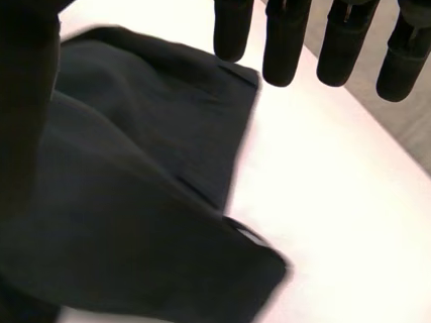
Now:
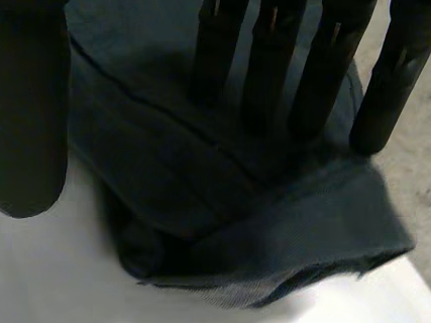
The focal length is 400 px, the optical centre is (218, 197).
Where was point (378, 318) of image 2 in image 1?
out of view
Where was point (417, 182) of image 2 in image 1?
out of view
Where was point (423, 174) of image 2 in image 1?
out of view
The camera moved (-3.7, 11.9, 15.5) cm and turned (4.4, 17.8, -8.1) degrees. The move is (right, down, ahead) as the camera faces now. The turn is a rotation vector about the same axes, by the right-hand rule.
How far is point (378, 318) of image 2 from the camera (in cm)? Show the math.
Same point in image 1: out of view, so can't triangulate
Depth ≈ 28.9 cm
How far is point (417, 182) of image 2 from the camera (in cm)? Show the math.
Same point in image 1: out of view, so can't triangulate
Depth ≈ 54.8 cm
